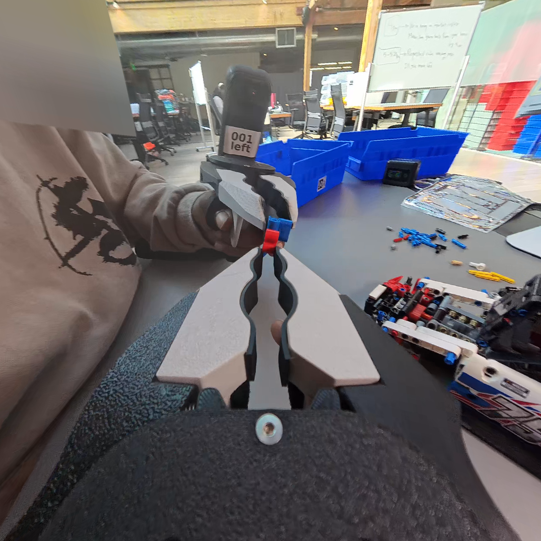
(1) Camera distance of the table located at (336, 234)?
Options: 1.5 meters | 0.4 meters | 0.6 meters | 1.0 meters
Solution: 0.4 meters
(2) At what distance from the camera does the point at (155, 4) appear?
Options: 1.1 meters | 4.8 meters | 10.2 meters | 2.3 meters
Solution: 4.8 meters
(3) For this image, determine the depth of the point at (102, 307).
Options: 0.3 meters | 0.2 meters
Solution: 0.2 meters
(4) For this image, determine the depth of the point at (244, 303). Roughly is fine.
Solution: 0.1 meters.
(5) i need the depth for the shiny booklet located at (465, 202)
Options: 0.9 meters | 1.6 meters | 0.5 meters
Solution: 0.5 meters
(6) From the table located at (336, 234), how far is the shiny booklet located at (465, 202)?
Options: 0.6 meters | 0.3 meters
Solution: 0.3 meters
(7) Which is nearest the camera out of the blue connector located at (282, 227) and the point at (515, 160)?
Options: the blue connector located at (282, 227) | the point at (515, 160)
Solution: the blue connector located at (282, 227)
